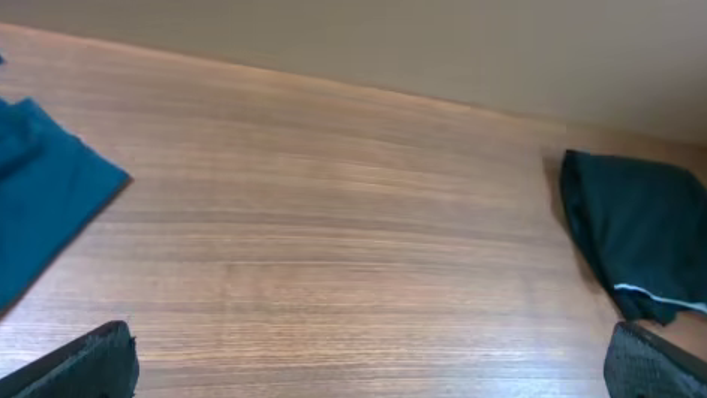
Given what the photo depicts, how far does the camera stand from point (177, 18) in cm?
57.7

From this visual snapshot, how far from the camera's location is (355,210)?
1.945 ft

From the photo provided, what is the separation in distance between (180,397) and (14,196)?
24.4cm

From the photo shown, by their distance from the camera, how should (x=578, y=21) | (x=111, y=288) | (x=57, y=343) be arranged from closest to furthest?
(x=57, y=343) → (x=111, y=288) → (x=578, y=21)

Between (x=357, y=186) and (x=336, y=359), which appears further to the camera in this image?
(x=357, y=186)

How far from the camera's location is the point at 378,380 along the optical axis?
50.2 centimetres

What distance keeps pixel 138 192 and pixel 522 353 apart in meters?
0.47

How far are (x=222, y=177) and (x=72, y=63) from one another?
0.22m

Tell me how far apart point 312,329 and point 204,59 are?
1.226ft

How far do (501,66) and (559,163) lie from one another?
19.1 cm

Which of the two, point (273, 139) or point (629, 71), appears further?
point (629, 71)

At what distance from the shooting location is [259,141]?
59.9 cm

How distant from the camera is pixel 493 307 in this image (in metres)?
0.59

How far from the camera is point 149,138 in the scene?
55.5 cm

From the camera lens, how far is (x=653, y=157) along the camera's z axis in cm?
83.6

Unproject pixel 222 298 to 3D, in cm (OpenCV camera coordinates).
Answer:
(-13.0, 9.9, 49.6)

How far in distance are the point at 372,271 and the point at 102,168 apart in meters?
0.31

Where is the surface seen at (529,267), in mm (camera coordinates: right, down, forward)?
(231, 89, 632)

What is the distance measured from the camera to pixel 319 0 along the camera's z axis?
562mm

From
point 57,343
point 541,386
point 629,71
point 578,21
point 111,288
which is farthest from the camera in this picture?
point 629,71

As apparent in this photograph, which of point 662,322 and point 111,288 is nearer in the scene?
point 111,288

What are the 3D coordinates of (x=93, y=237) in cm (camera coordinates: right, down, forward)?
(-25.3, 3.7, 48.6)

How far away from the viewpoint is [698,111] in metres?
0.80
